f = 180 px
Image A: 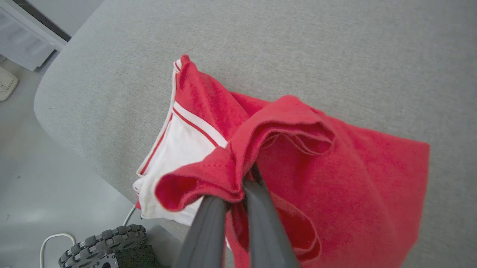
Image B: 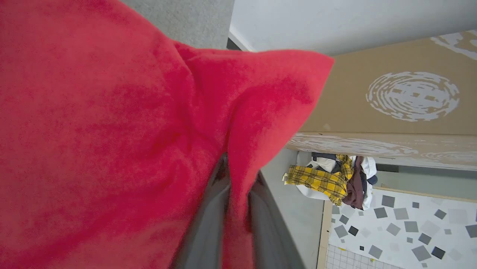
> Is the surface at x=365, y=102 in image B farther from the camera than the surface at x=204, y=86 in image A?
Yes.
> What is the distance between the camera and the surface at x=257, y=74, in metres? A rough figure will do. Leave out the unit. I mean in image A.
0.22
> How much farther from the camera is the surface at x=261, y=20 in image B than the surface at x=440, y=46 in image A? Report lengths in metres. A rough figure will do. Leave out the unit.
0.31
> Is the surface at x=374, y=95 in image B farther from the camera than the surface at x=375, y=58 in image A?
Yes.
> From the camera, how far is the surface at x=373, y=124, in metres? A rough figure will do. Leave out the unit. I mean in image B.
0.34
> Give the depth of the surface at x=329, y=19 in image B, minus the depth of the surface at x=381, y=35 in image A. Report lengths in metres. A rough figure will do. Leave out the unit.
0.25
